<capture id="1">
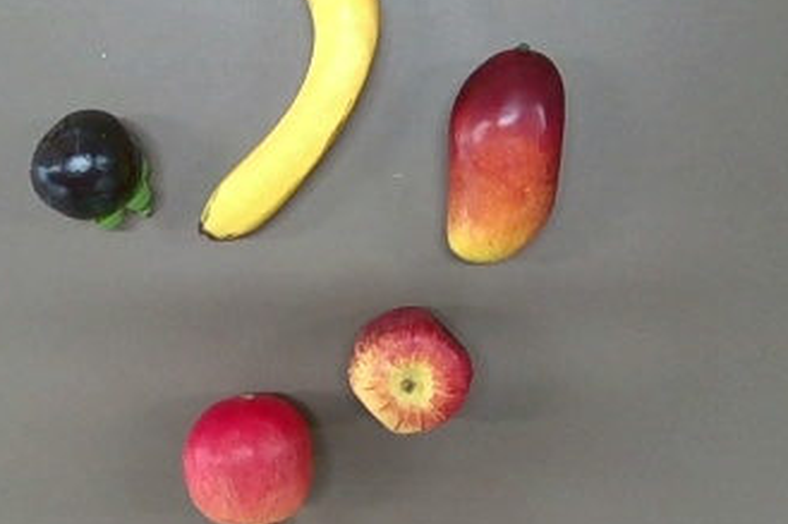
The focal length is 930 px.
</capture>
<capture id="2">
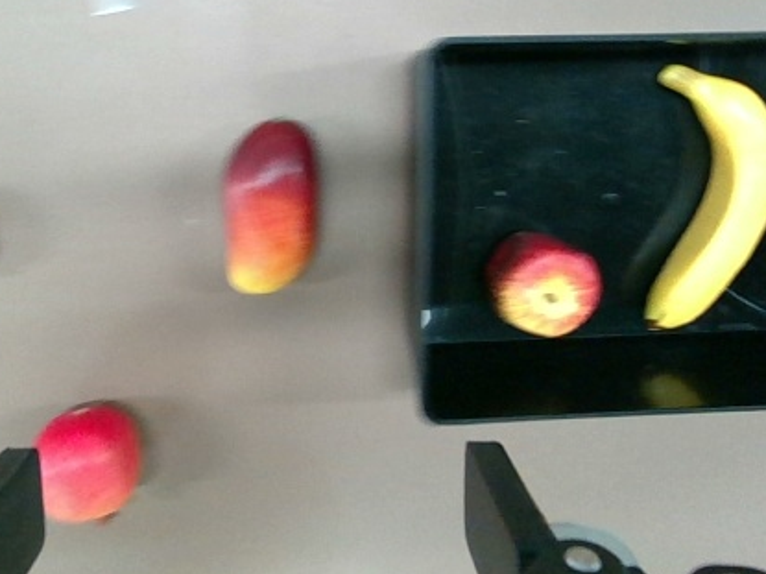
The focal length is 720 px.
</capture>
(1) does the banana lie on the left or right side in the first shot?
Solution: left
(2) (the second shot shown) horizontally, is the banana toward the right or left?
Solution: right
